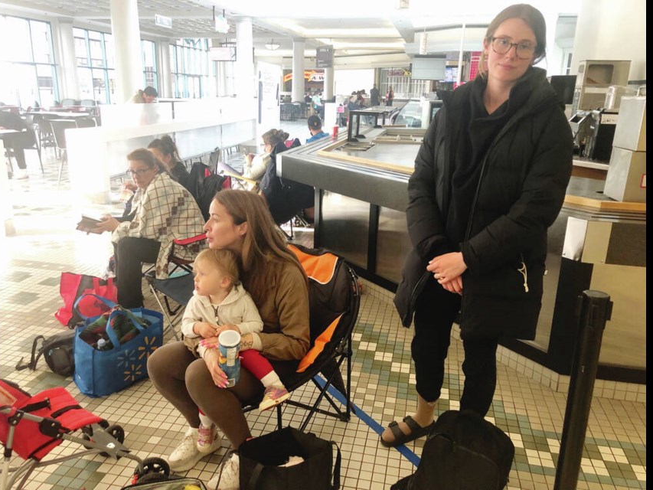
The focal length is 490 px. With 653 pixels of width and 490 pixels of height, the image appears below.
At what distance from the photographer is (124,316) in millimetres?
2609

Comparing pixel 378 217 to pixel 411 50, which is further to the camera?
pixel 411 50

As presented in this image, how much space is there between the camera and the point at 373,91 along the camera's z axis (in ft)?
64.2

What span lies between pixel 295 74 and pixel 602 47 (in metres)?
18.9

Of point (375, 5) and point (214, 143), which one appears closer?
point (214, 143)

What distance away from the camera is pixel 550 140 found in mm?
1560

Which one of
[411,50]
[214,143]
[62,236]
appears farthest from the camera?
[411,50]

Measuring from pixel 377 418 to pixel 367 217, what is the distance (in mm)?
1765

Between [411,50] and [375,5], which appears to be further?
[411,50]

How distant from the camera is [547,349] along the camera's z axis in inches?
104

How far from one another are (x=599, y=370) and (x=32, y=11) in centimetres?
1847

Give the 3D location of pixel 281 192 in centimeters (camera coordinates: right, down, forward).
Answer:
(-42, -49, 460)

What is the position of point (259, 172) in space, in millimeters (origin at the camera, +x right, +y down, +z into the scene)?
(-720, -772, 5245)

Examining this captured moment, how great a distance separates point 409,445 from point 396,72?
1394 inches

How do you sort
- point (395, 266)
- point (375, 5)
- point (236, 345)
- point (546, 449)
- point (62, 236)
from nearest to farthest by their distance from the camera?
point (236, 345)
point (546, 449)
point (395, 266)
point (62, 236)
point (375, 5)

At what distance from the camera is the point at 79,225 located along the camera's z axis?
10.8 feet

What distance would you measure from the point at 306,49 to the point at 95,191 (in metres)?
25.0

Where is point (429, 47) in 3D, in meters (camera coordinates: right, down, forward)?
(3.62, -6.94, 17.30)

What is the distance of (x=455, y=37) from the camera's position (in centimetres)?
1645

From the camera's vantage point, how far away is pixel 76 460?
2.08 metres

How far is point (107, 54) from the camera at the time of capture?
2085 centimetres

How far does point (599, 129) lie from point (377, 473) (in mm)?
2567

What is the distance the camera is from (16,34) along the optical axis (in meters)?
16.2
